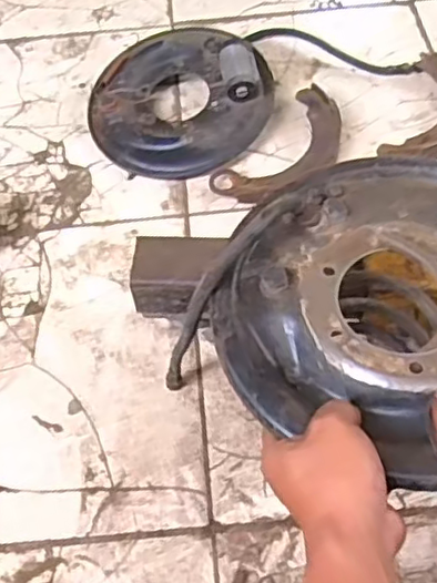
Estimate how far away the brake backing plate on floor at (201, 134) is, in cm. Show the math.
Edges: (87, 103), (273, 103)
True size parallel to the image plane ≈ 27.4 cm
Size in pixels = 273 - 87 = 186 px
Focal length ≈ 700 px
Depth = focal length * true size / size in pixels = 700 * 27.4 / 186 = 103.1 cm
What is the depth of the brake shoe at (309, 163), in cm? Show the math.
Edges: (219, 195), (326, 93)
True size parallel to the image plane ≈ 20.8 cm
Size in pixels = sqrt((326 - 219)^2 + (195 - 93)^2) = 148 px
Depth = focal length * true size / size in pixels = 700 * 20.8 / 148 = 98.4 cm
